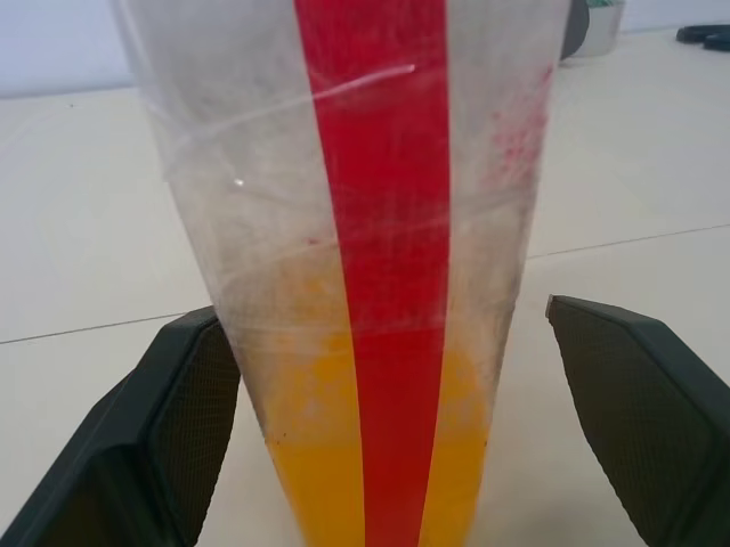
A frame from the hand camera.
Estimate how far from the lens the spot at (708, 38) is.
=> About 48.5 cm from the camera.
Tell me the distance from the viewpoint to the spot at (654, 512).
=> I'd say 6.6 cm.
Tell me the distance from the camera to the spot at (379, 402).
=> The depth is 6.7 cm.
